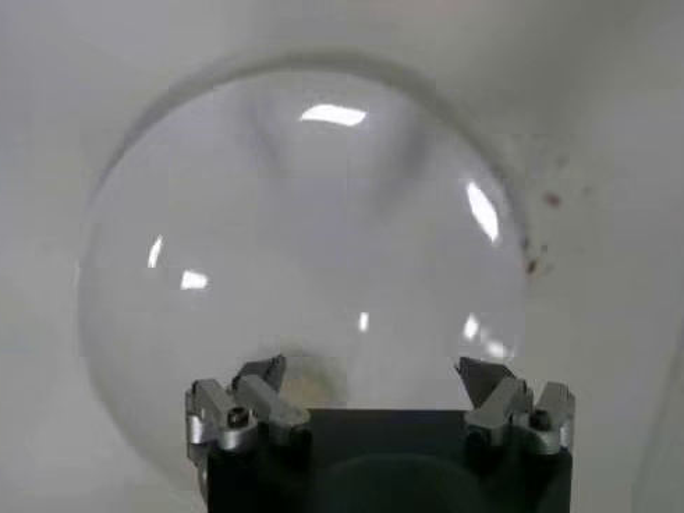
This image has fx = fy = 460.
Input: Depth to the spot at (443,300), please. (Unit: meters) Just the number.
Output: 0.350
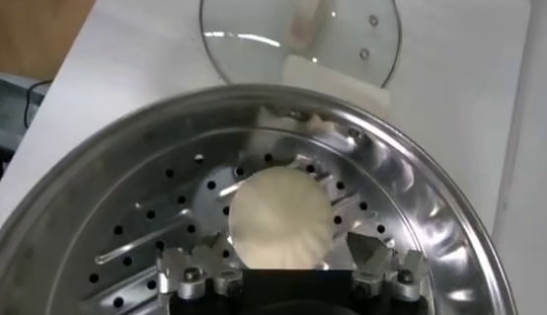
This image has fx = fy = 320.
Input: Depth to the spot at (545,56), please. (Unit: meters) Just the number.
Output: 0.460
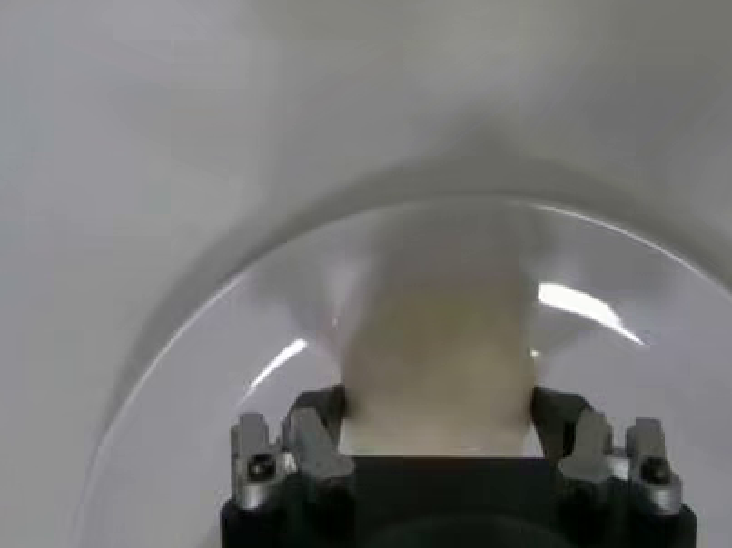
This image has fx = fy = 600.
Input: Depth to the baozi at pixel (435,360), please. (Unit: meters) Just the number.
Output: 0.258
